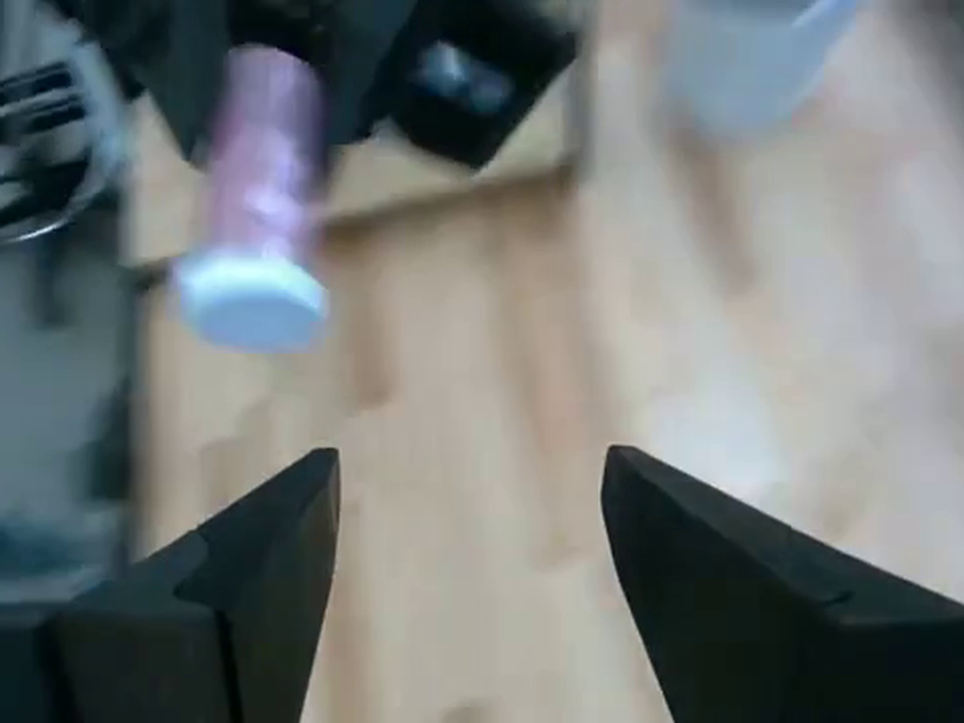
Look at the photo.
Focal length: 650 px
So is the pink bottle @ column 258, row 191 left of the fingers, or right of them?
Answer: left
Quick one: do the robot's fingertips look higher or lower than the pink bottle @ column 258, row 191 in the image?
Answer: Lower
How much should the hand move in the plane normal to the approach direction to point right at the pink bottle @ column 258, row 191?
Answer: Left by 42 millimeters / up by 43 millimeters
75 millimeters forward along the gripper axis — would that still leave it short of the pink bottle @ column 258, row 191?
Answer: No
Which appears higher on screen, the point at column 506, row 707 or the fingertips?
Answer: The fingertips
